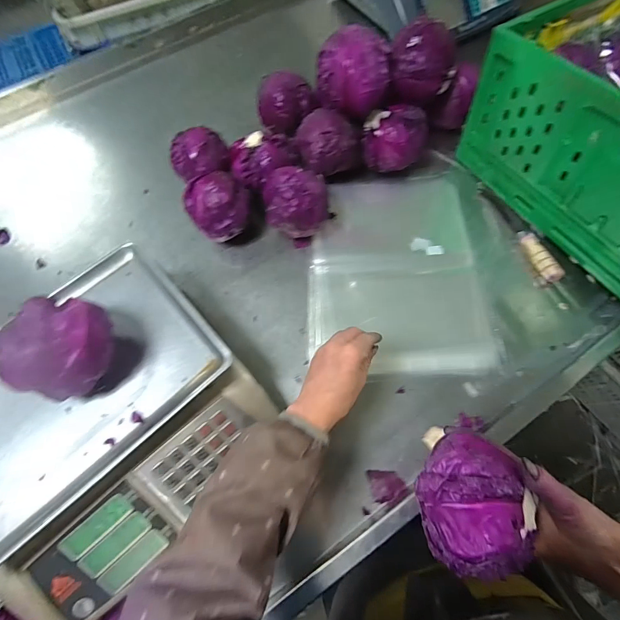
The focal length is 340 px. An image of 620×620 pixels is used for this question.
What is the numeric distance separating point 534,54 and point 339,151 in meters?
0.287

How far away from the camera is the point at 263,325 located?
1.810 ft

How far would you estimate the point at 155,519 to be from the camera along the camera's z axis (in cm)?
40.9

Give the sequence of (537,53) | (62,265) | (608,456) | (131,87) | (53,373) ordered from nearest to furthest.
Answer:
(53,373)
(537,53)
(62,265)
(131,87)
(608,456)

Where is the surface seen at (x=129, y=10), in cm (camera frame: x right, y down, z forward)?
(-55.6, -92.5, 104.2)

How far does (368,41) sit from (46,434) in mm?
667

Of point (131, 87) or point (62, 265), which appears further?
point (131, 87)

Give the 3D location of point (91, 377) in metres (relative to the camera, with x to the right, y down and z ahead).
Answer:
(-0.236, 0.073, 0.374)

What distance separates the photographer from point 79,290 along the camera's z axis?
442 millimetres

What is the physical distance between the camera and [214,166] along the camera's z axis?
58.7 cm

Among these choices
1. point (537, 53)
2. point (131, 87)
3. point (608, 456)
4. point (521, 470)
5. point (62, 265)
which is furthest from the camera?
point (608, 456)

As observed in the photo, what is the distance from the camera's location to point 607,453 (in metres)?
1.121

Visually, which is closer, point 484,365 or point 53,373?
point 53,373

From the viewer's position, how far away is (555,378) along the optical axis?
47.5 centimetres

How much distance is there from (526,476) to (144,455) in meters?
0.386

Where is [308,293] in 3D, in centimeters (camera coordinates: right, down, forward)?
(-0.2, -2.7, 55.0)

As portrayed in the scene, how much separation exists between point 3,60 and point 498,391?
2.755m

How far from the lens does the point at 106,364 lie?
1.292 ft

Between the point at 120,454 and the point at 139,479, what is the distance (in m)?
0.047

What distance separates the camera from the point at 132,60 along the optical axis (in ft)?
2.674

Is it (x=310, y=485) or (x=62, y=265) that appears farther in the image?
(x=62, y=265)

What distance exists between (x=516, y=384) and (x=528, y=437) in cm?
91.8

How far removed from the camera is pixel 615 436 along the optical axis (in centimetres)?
111.1
